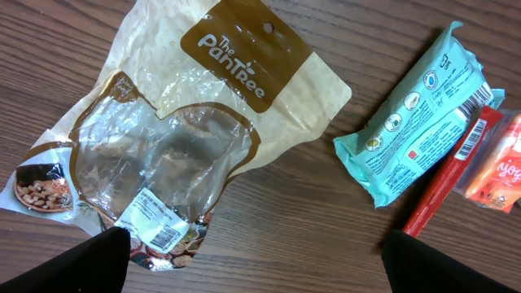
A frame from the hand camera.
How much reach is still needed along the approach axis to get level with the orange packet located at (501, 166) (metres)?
About 0.11 m along the axis.
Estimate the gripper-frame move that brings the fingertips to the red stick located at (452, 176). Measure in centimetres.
The fingertips will meet the red stick located at (452, 176) after a gripper-frame move of 15 cm to the right, 4 cm down and 11 cm forward.
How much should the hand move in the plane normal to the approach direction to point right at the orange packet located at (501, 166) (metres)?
In gripper coordinates, pointing the fingers straight at the orange packet located at (501, 166) calls for a shift of 0.19 m to the right and 0.03 m down.
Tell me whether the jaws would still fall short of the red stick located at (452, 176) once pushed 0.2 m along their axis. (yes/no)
no
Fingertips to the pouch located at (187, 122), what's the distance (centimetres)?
Around 11 cm to the pouch located at (187, 122).
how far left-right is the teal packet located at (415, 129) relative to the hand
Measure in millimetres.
Roughly 116 mm to the right for the teal packet located at (415, 129).
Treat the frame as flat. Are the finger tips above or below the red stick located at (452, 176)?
In the frame, the finger tips are below the red stick located at (452, 176).
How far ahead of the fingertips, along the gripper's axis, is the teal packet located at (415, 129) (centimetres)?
About 11 cm.
